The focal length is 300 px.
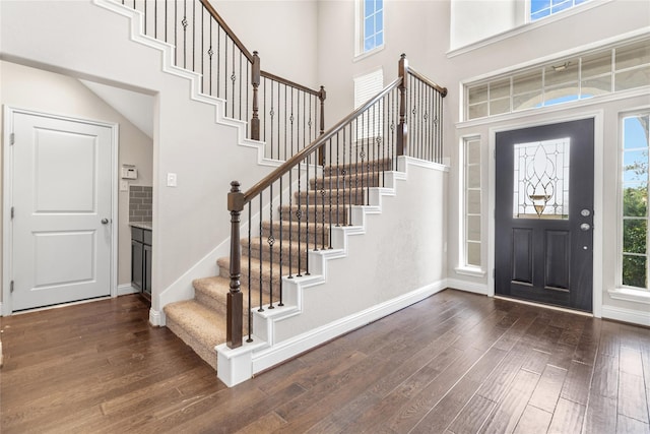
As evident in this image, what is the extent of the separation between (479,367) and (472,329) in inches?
26.4

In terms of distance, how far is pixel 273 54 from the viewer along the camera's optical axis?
4.88m

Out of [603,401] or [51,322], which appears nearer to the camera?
[603,401]

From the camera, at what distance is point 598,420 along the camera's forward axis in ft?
5.09

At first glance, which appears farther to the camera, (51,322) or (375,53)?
(375,53)

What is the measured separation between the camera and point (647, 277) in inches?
111

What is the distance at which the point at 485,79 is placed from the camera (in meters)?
3.72

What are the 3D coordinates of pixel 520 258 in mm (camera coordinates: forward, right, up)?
(3445, 2243, -478)

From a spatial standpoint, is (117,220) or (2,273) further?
(117,220)

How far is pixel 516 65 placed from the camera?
3.46 m

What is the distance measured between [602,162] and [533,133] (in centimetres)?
68

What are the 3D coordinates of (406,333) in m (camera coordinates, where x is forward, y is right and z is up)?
(2.60, 0.71, -1.01)

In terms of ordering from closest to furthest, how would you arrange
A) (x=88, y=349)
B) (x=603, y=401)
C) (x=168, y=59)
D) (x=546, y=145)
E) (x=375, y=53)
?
(x=603, y=401)
(x=88, y=349)
(x=168, y=59)
(x=546, y=145)
(x=375, y=53)

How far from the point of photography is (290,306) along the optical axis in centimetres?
221

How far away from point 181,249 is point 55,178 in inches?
71.9

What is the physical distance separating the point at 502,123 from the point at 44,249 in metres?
5.36

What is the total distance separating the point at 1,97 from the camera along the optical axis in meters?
3.04

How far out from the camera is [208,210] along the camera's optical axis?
10.1ft

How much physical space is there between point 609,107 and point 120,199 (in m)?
5.46

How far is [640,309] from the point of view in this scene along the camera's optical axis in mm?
2764

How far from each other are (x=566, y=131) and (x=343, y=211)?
2.53 metres

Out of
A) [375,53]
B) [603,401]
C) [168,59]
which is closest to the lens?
[603,401]

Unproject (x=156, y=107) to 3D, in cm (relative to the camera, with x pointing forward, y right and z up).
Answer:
(271, -152, 99)
